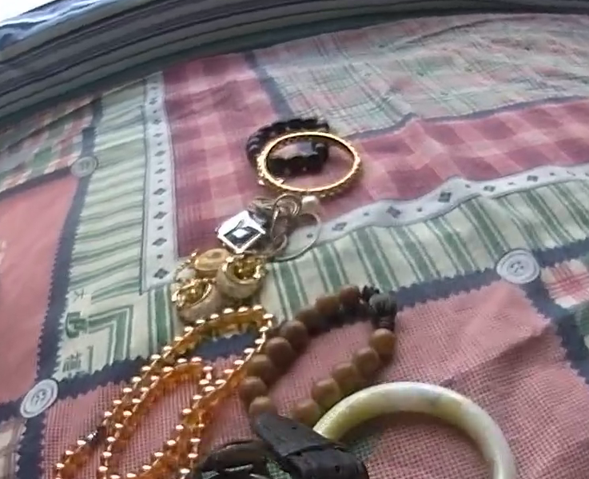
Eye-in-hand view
- For this image, determine the depth of the folded striped blanket at (296, 4). Use inches.
- It's roughly 21.6 in from the lens.
- Please report the distance between the lens and point (571, 7). Use inches.
- Maybe 23.0 in.
- Depth estimate for point (489, 341), please. Use inches.
- 7.8 in or so.
- What distance separates point (41, 323) from the camera (inches)?
- Its depth is about 9.9 in.
